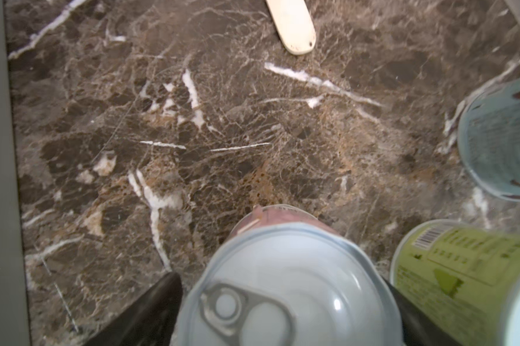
Question: How far would the fingers have to move in a straight line to touch the plain-lidded tin at [474, 277]? No need to be exact.
Answer: That's about 0.09 m.

